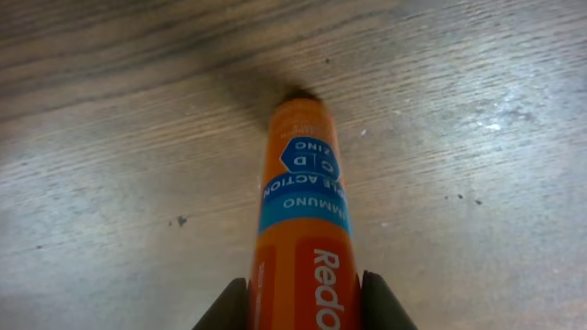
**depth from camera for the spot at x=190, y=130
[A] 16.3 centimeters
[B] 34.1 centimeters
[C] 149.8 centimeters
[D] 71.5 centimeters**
A

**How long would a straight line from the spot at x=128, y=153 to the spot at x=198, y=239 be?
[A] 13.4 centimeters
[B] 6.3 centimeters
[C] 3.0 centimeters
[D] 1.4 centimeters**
B

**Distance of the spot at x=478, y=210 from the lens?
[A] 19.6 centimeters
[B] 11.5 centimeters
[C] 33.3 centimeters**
A

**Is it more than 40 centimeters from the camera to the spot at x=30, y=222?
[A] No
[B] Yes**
A

